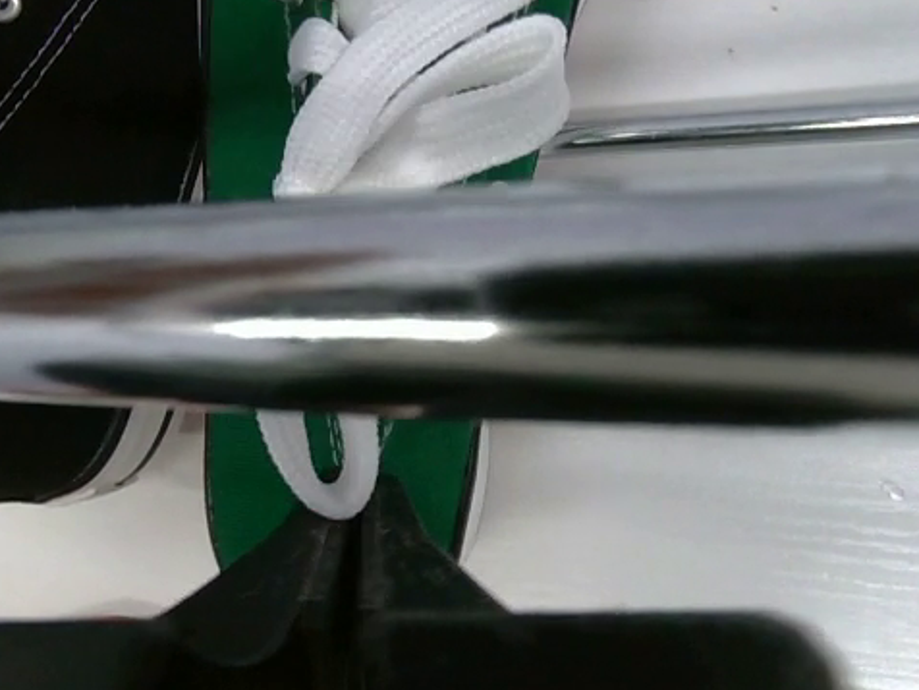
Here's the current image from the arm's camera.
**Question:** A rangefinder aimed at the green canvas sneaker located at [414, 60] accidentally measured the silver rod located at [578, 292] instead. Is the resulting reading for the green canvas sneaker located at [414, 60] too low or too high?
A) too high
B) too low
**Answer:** B)

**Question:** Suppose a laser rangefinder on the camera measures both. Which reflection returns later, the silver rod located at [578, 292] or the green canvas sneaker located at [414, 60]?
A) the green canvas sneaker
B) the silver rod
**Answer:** A)

